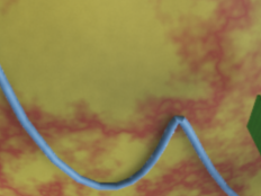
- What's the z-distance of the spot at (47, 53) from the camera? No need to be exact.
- Around 12cm.
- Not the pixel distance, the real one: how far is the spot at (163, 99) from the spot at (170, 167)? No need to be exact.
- Around 4cm.
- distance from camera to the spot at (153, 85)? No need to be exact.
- Around 13cm.
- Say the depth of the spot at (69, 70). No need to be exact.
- Around 12cm.
